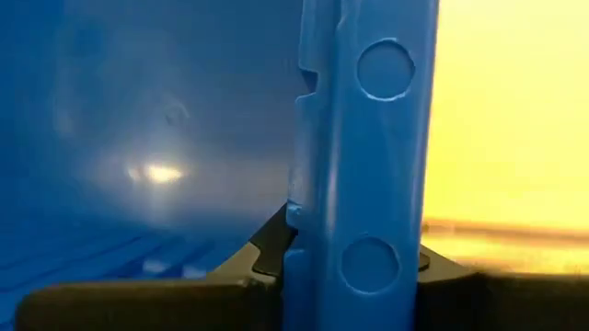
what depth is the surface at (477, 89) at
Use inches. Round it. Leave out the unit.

13

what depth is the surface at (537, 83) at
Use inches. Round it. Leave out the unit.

12

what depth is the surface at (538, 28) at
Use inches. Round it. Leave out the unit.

13

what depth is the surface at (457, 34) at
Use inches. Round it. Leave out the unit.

13

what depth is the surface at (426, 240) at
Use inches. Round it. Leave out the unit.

13

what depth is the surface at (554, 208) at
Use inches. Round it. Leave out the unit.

11

